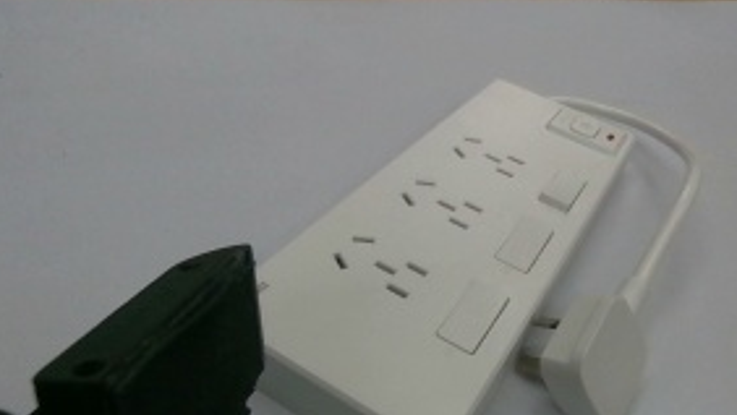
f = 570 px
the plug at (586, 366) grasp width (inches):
1.5
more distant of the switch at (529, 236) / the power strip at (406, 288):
switch
